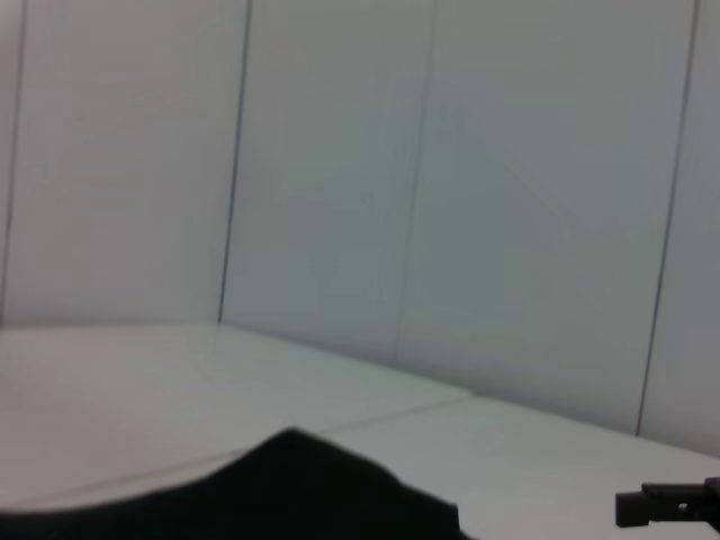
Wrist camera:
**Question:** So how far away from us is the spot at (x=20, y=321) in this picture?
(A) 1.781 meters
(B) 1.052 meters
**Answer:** B

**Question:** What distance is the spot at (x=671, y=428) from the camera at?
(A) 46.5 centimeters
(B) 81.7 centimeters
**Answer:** B

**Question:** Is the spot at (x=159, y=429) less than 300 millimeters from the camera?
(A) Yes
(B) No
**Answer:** B

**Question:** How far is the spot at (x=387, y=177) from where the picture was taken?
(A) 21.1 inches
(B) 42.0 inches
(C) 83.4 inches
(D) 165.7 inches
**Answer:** B

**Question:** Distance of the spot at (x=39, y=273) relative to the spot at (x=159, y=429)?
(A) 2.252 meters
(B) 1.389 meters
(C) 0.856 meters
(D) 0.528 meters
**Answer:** D

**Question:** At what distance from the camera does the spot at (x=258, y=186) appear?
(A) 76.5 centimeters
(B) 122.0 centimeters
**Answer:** B

